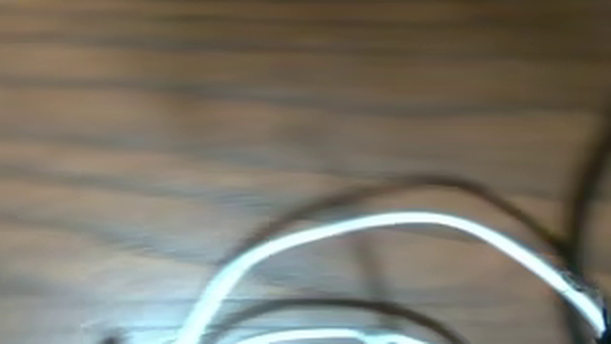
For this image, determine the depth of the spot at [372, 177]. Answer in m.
0.183
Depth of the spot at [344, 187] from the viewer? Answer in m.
0.183
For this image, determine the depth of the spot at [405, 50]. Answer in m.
0.179
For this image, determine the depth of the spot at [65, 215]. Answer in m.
0.182
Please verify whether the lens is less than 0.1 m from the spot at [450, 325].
no
